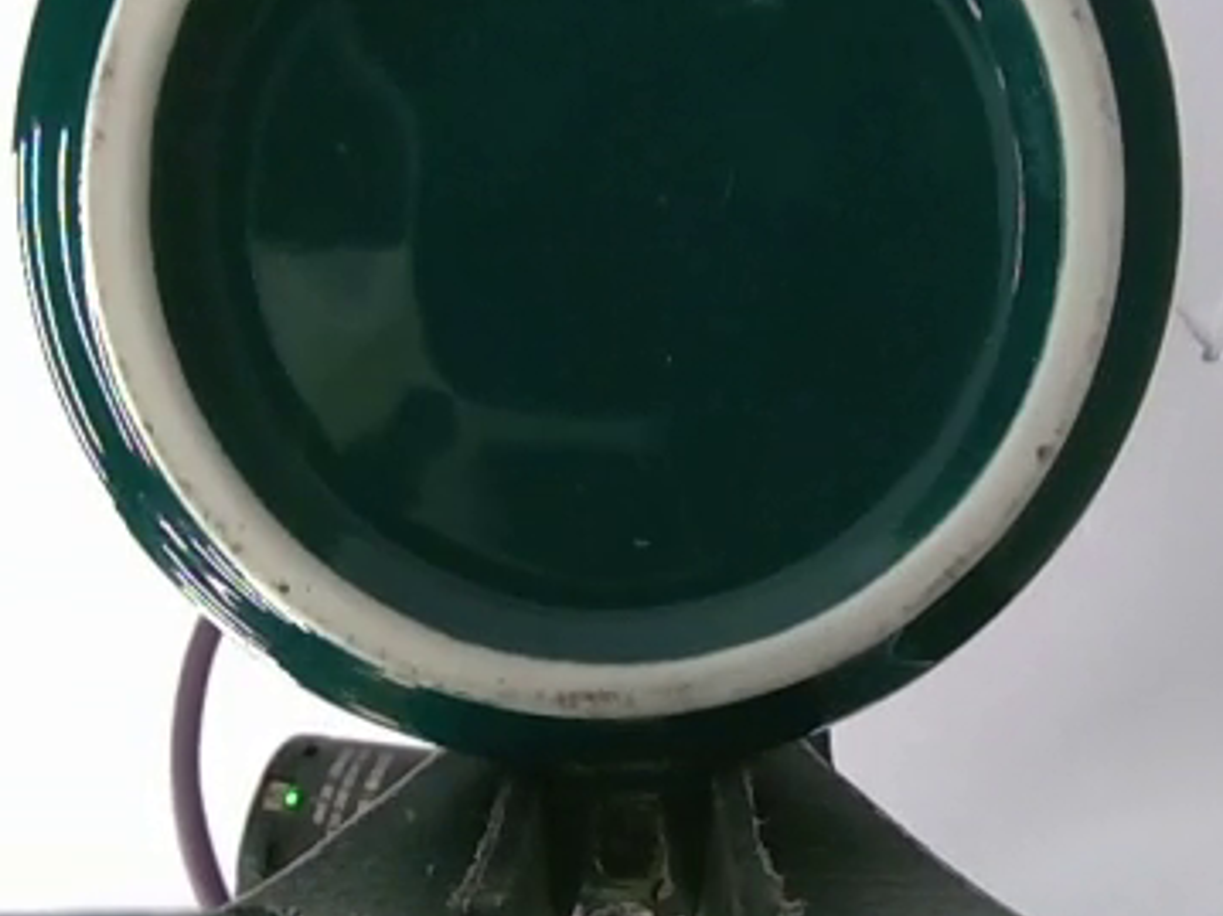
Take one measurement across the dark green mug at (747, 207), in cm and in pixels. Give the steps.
Real size ≈ 7.8 cm
Edges: (22, 207), (1177, 207)
Size in the image = 1177 − 22 = 1155 px
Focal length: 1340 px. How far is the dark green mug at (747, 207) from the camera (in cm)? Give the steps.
Distance = focal length × real size / size in the image = 1340 × 7.8 / 1155 = 9.0 cm
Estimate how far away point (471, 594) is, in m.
0.10
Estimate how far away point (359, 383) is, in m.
0.10
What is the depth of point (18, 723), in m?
0.76
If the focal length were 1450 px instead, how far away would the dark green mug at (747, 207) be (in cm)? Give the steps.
Distance = focal length × real size / size in the image = 1450 × 7.8 / 1155 = 9.8 cm
